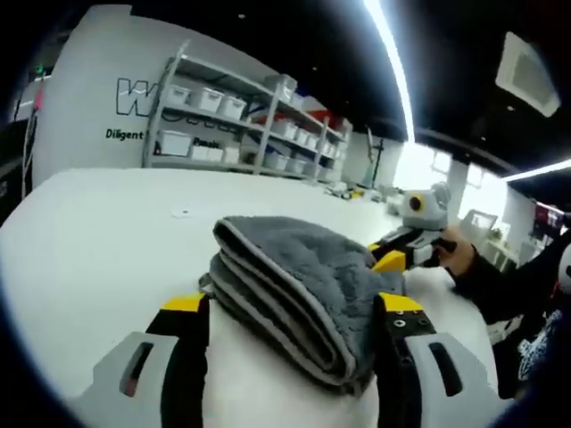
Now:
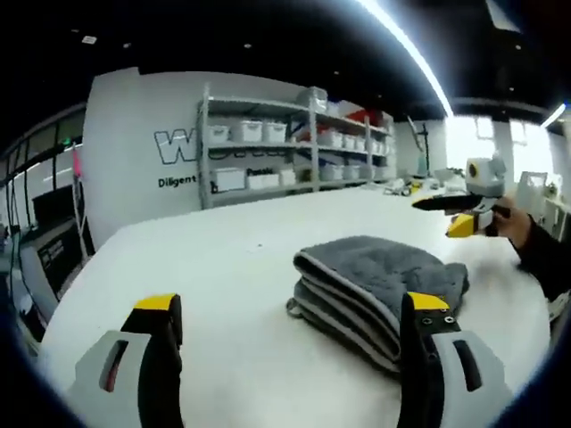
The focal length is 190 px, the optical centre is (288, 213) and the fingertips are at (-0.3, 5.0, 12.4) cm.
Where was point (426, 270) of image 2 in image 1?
[362, 270]
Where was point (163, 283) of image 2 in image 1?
[82, 235]
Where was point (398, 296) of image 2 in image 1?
[333, 293]
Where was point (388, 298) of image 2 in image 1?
[321, 292]
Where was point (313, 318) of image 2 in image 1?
[227, 301]
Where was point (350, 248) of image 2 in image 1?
[281, 227]
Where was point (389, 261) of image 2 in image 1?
[323, 251]
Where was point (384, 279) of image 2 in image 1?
[317, 270]
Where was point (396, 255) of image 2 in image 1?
[332, 246]
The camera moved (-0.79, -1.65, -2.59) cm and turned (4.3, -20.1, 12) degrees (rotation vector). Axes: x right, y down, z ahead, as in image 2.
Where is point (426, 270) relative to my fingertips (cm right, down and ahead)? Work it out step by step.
Match in image 1: (362, 270)
Lens distortion: too large to triangulate
Depth by eye ≈ 15.6 cm
Right of the camera ≈ 14.6 cm
Down from the camera ≈ 6.1 cm
From the fingertips = (right, down, depth) - fingertips = (14.6, 6.1, 15.6) - (-0.3, 5.0, 12.4) = (14.9, 1.1, 3.2) cm
Would closing now pinch that exact spot? no
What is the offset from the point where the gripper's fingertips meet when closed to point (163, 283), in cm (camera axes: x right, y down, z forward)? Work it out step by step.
Match in image 1: (82, 235)
Lens distortion: too large to triangulate
Depth by eye ≈ 26.2 cm
Right of the camera ≈ -21.9 cm
Down from the camera ≈ 12.2 cm
From the fingertips = (right, down, depth) - fingertips = (-21.9, 12.2, 26.2) - (-0.3, 5.0, 12.4) = (-21.6, 7.2, 13.8) cm
Would closing now pinch that exact spot? no
